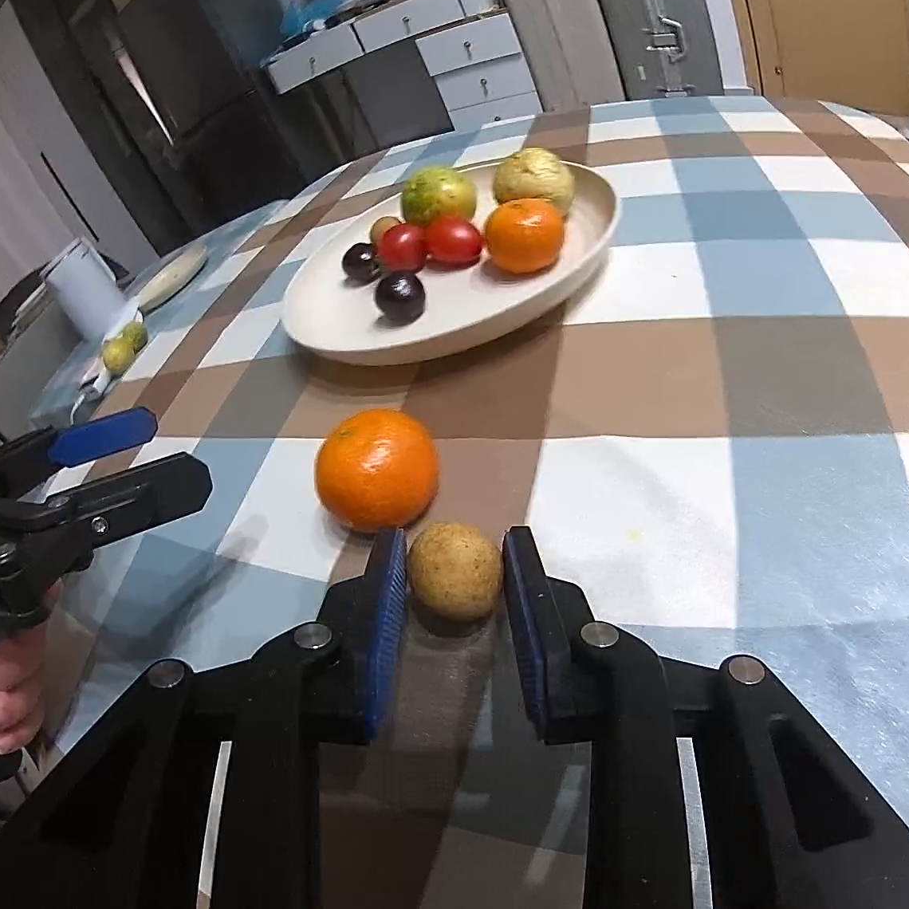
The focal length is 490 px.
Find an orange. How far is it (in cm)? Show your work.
Position in the image: (378, 464)
Endpoints: (315, 470), (438, 470)
Apparent size = 438 - 315 = 123 px
Actual size ~ 4.1 cm
Depth = focal length * actual size / apparent size = 490 * 4.1 / 123 = 16.3 cm
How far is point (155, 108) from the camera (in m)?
1.813
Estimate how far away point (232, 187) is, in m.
2.133
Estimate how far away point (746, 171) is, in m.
0.259
